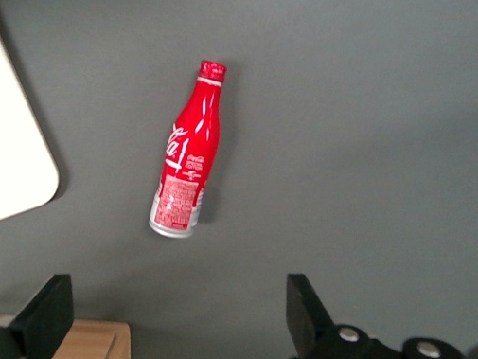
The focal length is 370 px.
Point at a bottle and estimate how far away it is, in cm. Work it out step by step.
Location: (187, 155)
Edge pixels: (166, 236), (216, 62)
Size in the image = √((216 - 166)² + (236 - 62)²) = 181 px
Physical size ≈ 18.7 cm
Distance from the camera = focal length · physical size / size in the image = 370 · 18.7 / 181 = 38.2 cm
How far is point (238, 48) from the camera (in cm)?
39.5
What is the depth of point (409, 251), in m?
0.431
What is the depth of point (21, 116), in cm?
41.4
